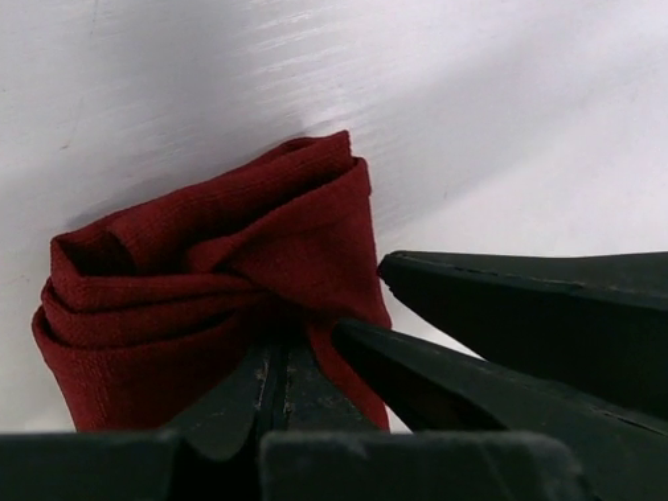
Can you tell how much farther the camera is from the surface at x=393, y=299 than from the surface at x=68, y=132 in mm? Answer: 68 mm
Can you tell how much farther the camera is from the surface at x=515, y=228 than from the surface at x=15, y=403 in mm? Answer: 78 mm
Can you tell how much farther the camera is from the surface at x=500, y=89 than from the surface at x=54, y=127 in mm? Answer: 63 mm
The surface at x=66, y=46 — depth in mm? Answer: 101 mm
